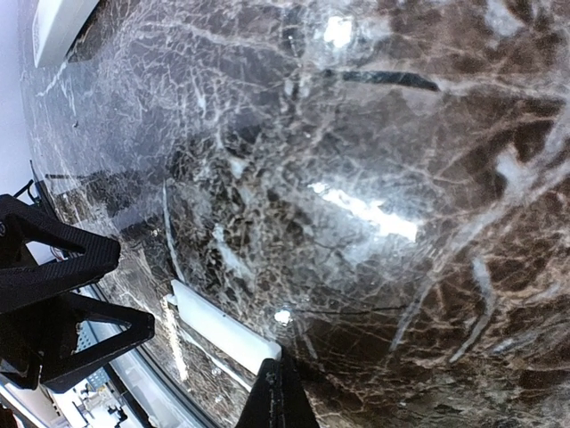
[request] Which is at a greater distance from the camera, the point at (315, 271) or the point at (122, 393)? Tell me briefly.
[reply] Probably the point at (122, 393).
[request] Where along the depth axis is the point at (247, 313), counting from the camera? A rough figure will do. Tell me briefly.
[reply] 0.10 m.
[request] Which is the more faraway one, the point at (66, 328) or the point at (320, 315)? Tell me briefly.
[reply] The point at (66, 328) is the farther one.
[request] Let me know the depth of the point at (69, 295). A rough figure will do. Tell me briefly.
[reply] Looks like 0.16 m.
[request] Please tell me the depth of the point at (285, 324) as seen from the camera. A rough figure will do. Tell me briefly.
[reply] I'd estimate 0.09 m.
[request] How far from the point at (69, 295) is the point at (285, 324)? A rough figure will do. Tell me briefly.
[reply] approx 0.15 m
